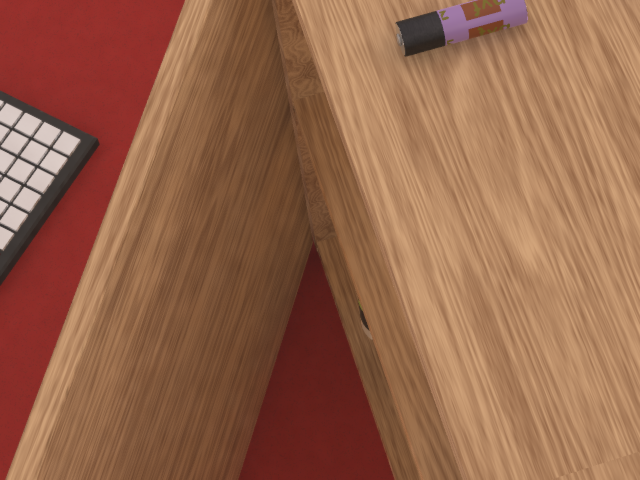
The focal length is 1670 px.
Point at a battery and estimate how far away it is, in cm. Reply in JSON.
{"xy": [458, 24], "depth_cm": 83.9}
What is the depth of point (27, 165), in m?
1.336
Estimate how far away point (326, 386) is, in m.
1.254
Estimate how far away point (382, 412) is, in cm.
122.2
